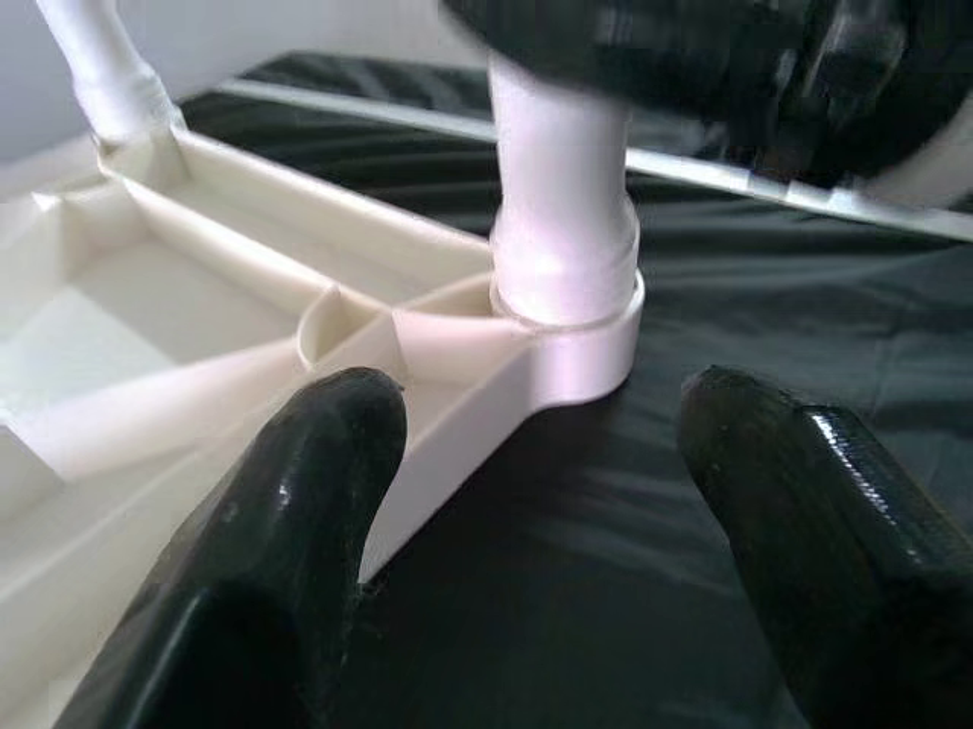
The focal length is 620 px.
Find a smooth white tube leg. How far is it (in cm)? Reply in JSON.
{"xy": [566, 231], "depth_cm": 18.2}
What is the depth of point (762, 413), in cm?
7.5
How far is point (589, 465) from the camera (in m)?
0.219
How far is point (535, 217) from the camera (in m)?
0.182
